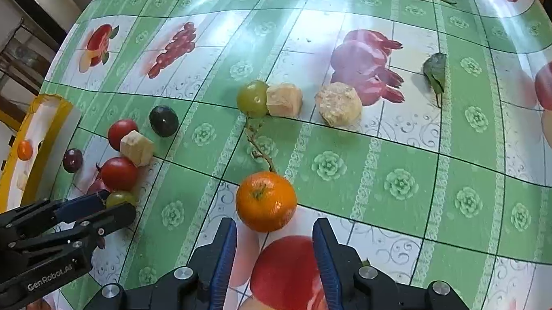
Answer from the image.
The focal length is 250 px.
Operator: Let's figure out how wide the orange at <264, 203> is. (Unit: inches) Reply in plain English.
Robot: The orange at <264, 203> has a width of 1.4 in.
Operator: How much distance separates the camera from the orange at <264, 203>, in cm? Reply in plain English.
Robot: In camera coordinates, the orange at <264, 203> has a depth of 13.5 cm.
